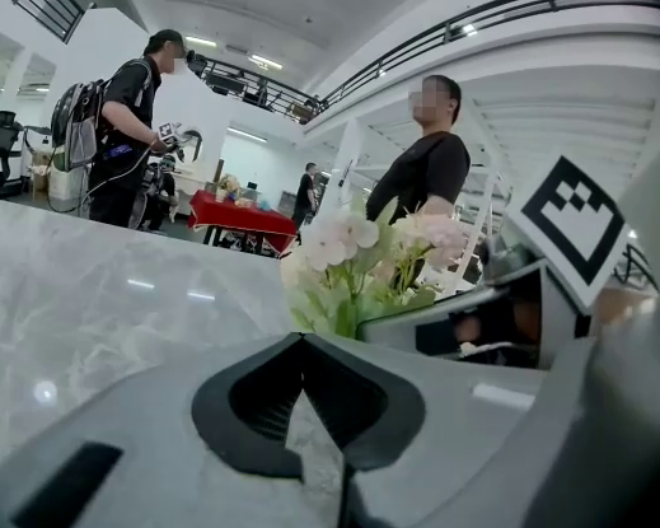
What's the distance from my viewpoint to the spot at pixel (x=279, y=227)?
1.392 m
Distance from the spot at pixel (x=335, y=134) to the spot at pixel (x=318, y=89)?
3.402 m
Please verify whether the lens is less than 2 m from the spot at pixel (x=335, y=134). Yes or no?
no
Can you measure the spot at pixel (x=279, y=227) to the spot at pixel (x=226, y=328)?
1.237 m
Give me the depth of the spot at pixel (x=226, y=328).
0.237 m
